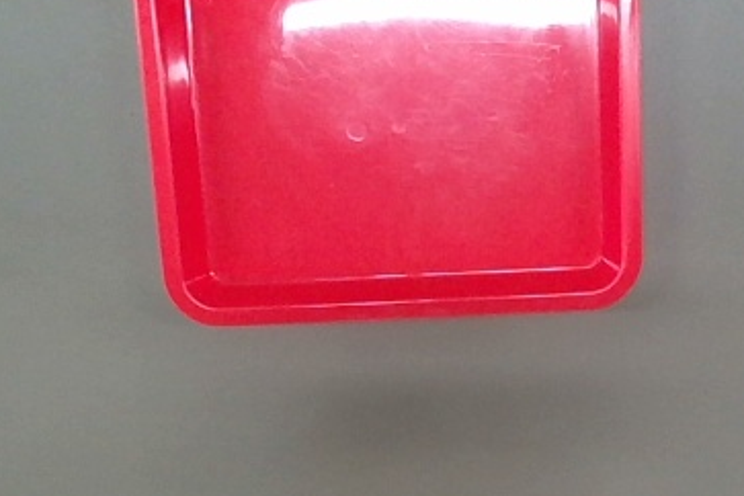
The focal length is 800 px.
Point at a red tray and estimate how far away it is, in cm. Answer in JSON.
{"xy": [394, 107], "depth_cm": 55.7}
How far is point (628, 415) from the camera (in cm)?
60.0
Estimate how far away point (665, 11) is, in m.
0.55
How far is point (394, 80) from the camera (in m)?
0.56
